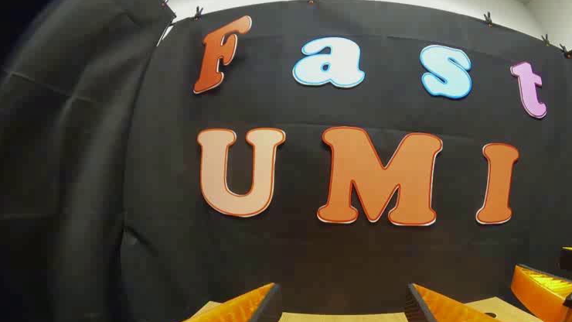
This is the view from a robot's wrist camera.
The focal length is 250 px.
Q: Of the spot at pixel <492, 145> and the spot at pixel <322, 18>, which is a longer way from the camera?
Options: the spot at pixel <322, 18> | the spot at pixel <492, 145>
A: the spot at pixel <322, 18>
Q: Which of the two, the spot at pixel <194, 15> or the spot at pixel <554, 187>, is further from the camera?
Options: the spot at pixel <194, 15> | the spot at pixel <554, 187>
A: the spot at pixel <194, 15>
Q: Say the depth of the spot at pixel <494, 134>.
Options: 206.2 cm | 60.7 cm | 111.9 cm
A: 60.7 cm
